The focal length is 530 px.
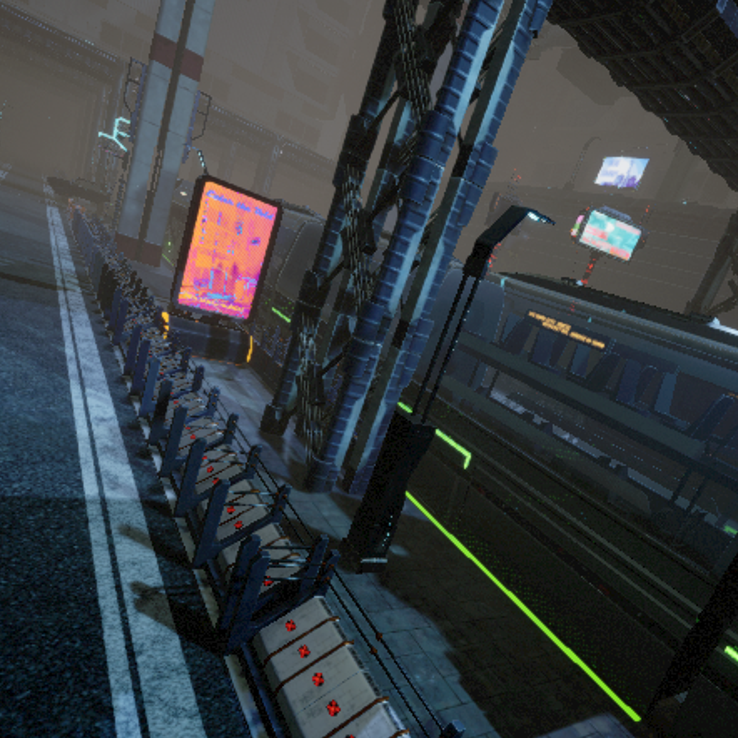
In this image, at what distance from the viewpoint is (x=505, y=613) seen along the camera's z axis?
7.98 metres

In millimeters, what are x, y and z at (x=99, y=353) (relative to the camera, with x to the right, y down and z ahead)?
(-6602, -290, 13656)

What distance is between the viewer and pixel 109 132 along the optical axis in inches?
1965

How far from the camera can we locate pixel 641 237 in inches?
898

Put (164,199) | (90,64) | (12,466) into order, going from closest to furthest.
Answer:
(12,466) < (164,199) < (90,64)

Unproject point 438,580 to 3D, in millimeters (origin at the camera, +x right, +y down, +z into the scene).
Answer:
(1140, 3477, 8329)

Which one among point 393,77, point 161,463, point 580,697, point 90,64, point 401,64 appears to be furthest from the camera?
point 90,64

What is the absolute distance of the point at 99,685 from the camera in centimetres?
472

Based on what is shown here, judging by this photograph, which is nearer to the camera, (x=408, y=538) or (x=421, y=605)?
(x=421, y=605)

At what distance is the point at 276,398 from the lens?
39.0 feet

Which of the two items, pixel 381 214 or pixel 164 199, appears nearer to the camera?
pixel 381 214

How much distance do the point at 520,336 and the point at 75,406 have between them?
862cm

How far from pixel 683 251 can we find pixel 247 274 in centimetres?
2623

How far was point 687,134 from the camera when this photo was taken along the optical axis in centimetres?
1477

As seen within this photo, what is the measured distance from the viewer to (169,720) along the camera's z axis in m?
4.57

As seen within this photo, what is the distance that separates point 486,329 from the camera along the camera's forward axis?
13.5 m

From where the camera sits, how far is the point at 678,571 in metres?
6.57

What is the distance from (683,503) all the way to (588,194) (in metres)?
33.0

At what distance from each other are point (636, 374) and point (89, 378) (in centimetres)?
1089

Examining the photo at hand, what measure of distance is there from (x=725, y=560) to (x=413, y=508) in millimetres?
5800

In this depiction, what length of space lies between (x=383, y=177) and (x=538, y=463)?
650 centimetres

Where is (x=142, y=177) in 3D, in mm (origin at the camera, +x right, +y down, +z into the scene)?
(-10982, -9105, 28117)
